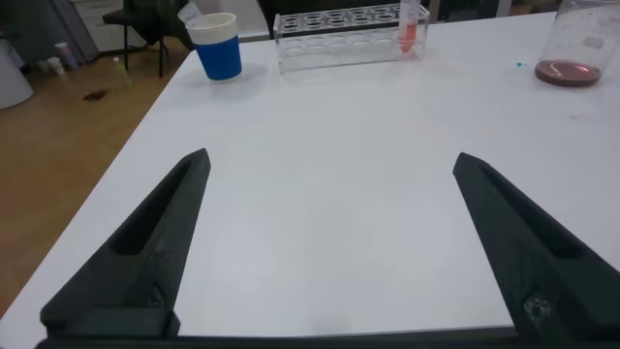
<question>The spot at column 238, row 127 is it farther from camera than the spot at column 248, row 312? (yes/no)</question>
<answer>Yes</answer>
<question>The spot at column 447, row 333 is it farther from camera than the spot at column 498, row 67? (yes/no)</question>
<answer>No</answer>
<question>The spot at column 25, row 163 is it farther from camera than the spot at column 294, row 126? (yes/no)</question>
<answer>Yes</answer>
